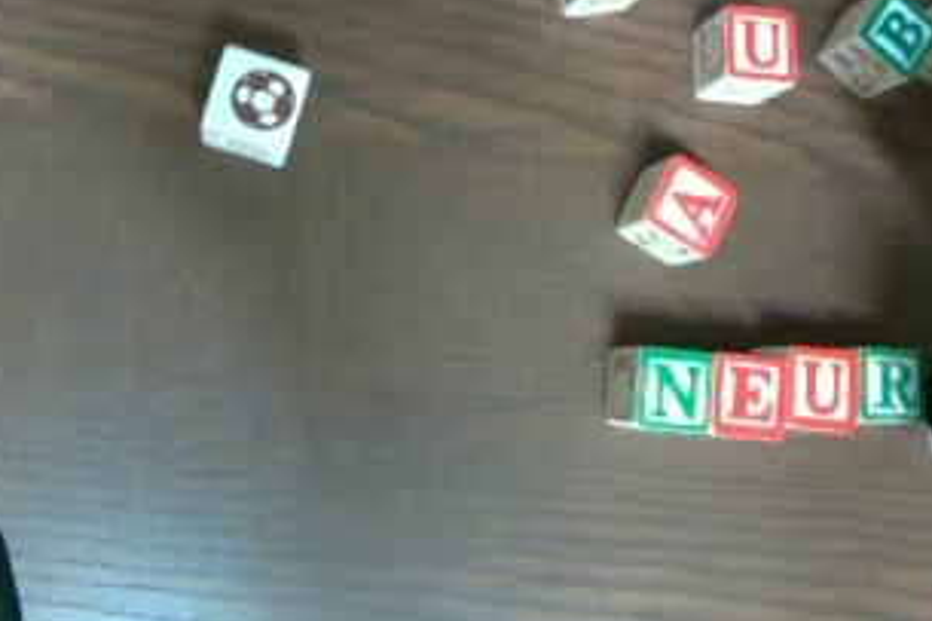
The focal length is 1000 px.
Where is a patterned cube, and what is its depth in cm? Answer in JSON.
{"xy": [750, 35], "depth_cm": 38.8}
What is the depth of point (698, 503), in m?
0.39
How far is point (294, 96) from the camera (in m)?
0.34
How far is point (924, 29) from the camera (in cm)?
40.7
